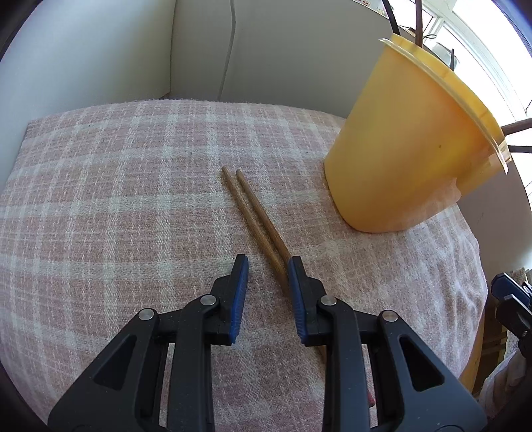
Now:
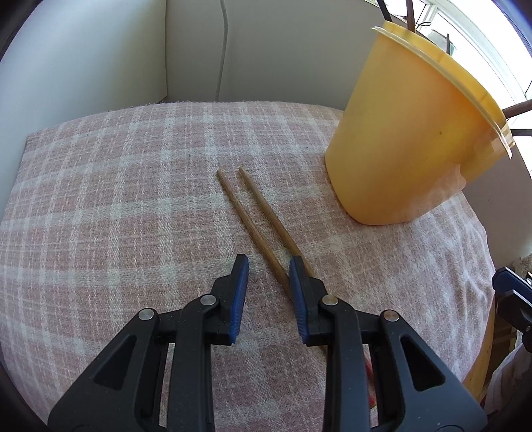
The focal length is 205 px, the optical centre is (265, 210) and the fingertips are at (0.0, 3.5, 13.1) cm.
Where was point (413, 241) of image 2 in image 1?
[407, 250]
